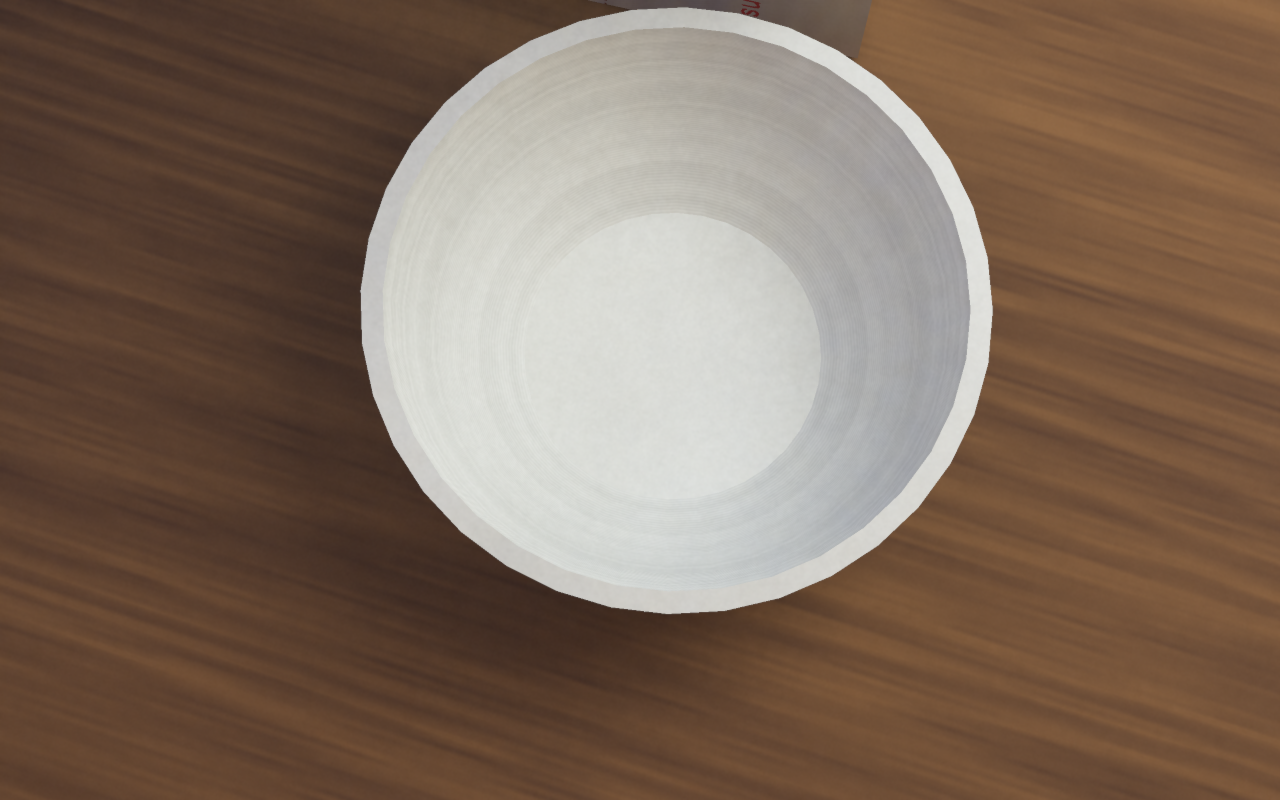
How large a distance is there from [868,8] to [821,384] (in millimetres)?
55

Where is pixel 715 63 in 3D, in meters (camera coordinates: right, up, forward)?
(0.011, 0.048, 0.327)

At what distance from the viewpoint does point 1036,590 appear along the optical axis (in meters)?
0.33

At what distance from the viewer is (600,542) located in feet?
1.05

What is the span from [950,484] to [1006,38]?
72 millimetres

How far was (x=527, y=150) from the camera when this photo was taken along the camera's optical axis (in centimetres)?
33.1

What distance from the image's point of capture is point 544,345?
33.8 centimetres

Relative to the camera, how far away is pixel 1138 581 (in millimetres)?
333

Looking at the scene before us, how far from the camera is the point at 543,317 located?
33.9 centimetres

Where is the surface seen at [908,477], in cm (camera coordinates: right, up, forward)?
(3.6, -1.0, 30.7)

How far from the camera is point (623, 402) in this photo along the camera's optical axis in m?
0.34

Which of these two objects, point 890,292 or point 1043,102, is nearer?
point 890,292

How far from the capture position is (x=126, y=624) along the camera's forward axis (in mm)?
331

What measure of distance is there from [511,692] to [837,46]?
11.0 cm

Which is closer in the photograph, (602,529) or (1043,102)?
(602,529)

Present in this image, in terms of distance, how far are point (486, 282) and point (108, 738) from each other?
0.279 feet

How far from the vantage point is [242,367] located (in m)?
0.34

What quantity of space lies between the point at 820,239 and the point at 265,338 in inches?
3.31

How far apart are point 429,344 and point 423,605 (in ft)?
0.13

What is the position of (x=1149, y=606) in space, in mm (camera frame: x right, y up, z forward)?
(74, -30, 333)

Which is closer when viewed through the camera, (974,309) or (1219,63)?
(974,309)
